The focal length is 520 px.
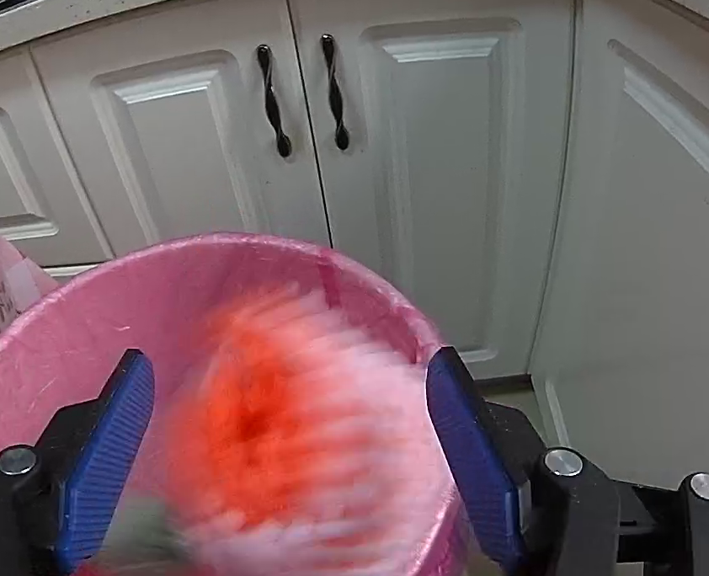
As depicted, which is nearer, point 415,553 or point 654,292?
point 415,553

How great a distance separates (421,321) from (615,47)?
36.3 centimetres

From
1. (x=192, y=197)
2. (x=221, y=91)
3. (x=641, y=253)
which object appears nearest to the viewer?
(x=641, y=253)

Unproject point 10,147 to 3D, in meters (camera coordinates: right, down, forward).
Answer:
(-0.430, -0.169, 0.532)

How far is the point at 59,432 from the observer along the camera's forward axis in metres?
0.08

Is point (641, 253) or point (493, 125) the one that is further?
point (493, 125)

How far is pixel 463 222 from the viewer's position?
2.090 feet

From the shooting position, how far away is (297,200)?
0.61 m

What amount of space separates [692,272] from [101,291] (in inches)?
16.21

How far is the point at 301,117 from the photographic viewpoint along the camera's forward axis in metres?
0.53

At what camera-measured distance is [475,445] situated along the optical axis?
0.09 meters

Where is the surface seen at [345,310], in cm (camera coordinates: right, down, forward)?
(-0.4, 1.2, 26.9)

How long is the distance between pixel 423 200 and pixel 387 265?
0.11m

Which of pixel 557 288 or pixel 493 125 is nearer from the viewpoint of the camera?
pixel 493 125

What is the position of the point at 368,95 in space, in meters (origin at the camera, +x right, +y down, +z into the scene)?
(0.017, -0.199, 0.516)

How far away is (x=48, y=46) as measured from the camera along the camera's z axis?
0.45 metres

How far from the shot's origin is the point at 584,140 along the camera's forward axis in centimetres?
51.4

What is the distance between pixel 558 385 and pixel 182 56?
0.68 meters

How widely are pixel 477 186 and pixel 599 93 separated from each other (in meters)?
0.19

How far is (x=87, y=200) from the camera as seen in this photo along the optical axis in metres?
0.60

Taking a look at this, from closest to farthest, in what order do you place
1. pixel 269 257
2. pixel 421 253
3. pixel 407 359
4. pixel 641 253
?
pixel 407 359 → pixel 269 257 → pixel 641 253 → pixel 421 253

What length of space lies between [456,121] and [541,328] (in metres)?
0.38

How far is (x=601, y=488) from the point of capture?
73 mm
